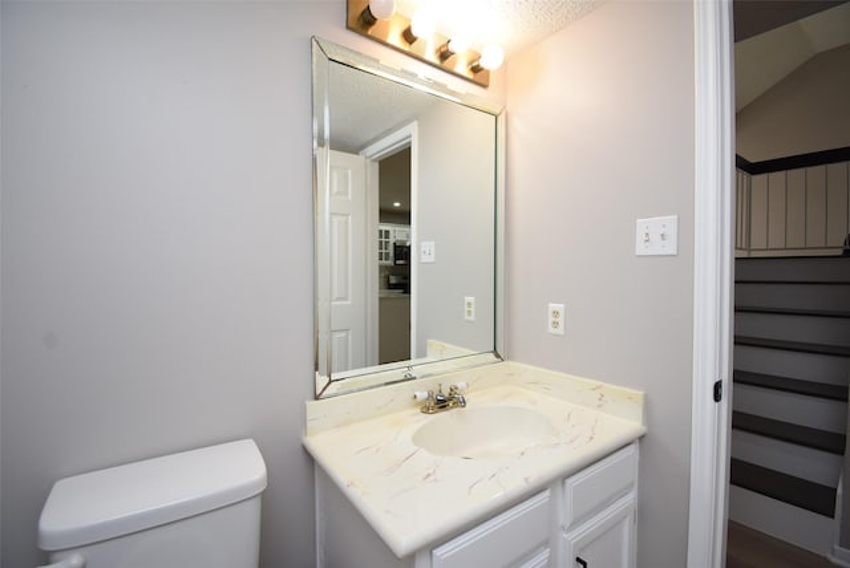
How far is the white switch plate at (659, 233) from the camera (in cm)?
113.0
